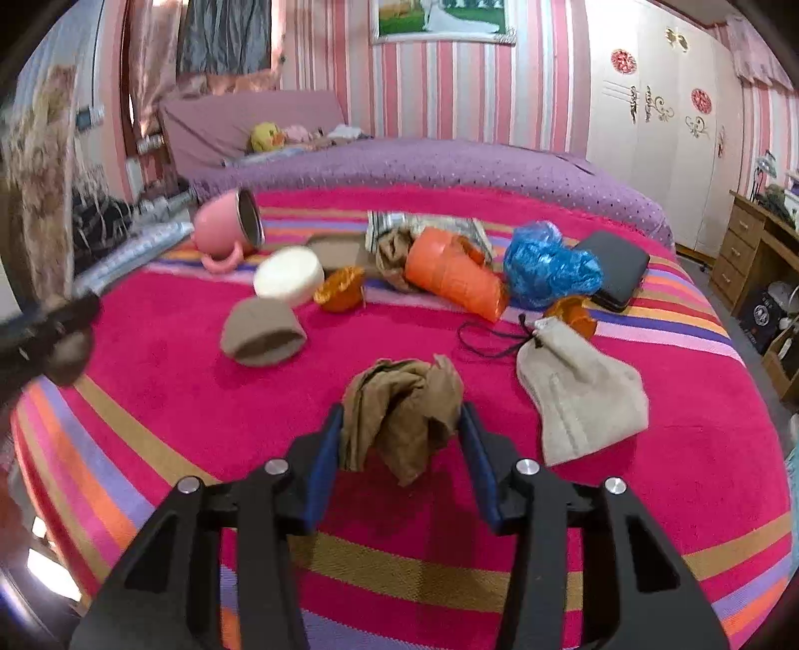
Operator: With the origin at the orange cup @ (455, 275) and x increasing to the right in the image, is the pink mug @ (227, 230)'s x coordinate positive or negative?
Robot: Negative.
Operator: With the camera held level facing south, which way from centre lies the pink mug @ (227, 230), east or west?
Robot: East.
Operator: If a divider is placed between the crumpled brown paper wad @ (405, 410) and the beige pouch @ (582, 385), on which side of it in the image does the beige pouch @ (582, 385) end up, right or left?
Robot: Right.
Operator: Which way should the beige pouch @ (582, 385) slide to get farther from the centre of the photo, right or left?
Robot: Right.
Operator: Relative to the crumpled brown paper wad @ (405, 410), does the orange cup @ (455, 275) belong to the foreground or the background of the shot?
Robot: The background.
